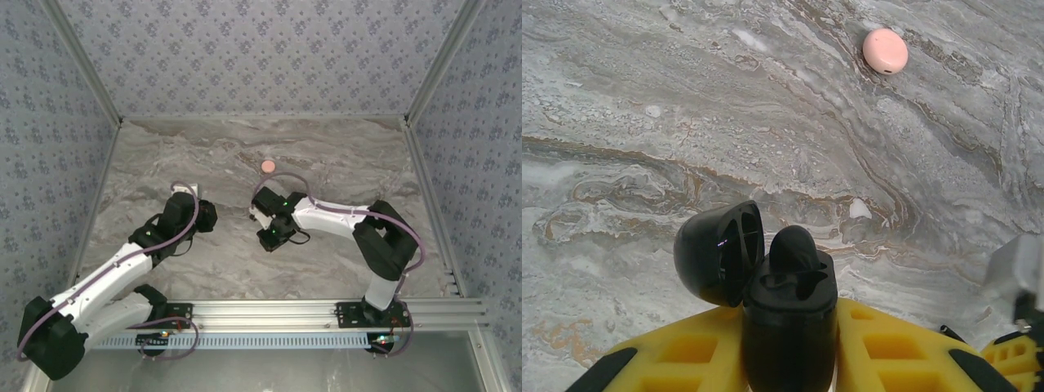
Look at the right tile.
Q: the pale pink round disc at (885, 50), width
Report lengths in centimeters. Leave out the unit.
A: 4.9
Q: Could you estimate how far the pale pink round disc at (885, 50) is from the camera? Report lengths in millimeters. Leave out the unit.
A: 319
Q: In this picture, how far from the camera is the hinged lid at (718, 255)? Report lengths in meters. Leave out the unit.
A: 0.064
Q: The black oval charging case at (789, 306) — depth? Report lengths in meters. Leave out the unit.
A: 0.061
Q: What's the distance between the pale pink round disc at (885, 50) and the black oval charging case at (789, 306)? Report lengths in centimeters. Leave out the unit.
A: 32.2
